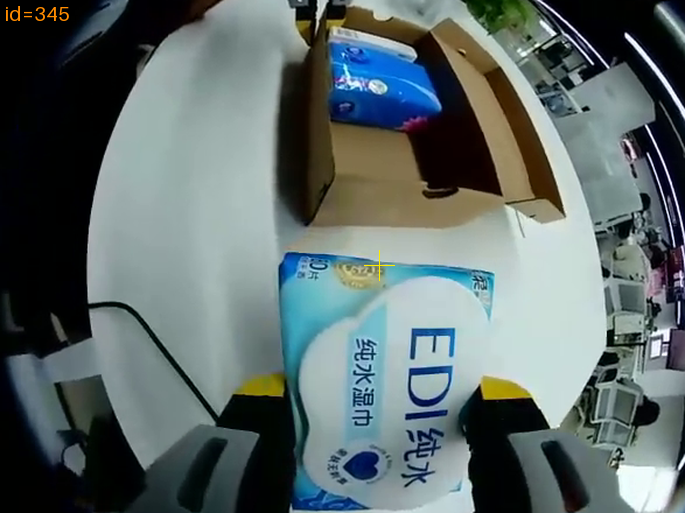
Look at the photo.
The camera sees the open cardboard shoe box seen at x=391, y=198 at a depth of 168 mm.
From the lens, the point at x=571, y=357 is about 334 mm away.
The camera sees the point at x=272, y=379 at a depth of 90 mm.
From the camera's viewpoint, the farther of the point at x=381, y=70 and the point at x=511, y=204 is the point at x=381, y=70.
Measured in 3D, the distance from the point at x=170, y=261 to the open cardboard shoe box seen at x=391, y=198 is 187 mm.
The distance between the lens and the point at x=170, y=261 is 174 mm.
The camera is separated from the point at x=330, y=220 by 205 mm.
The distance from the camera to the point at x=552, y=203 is 239 mm.
